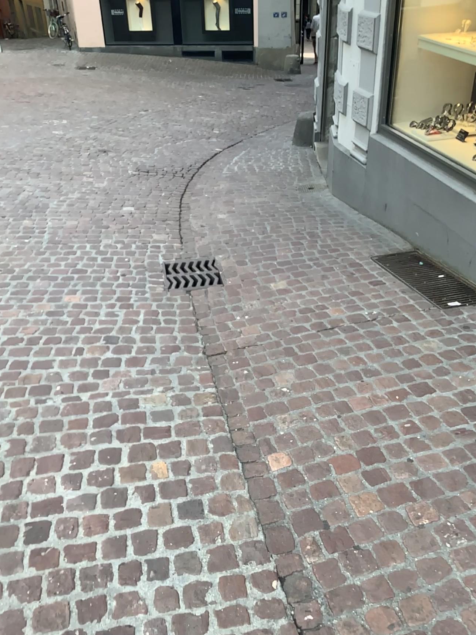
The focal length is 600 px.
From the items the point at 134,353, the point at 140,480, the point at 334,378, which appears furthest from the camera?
the point at 134,353

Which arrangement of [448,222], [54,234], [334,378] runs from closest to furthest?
[334,378] < [448,222] < [54,234]

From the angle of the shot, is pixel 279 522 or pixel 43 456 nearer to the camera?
pixel 279 522

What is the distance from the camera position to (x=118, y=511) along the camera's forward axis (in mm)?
2050

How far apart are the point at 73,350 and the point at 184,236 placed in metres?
1.82

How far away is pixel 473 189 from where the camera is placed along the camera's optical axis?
141 inches

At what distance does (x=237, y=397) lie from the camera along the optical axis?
8.84ft

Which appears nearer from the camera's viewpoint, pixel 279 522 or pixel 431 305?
pixel 279 522

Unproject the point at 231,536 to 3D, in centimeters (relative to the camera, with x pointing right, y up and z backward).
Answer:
(-2, -72, -196)

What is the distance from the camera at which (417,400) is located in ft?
8.40

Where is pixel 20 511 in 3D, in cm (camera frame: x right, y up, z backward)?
(-74, -66, -204)

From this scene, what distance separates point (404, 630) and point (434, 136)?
3771 millimetres

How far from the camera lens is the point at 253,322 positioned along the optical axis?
11.0ft

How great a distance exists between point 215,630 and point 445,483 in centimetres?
95

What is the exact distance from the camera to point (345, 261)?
408cm

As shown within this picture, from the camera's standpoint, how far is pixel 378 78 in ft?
14.3

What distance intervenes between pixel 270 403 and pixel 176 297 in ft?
4.21

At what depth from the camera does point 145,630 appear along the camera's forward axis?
1.66 m

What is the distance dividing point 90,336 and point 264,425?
1.20 metres

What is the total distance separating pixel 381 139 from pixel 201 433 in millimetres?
2967

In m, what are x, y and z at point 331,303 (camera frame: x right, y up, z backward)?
(0.55, 0.08, -3.50)

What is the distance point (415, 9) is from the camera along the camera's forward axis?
13.6 ft
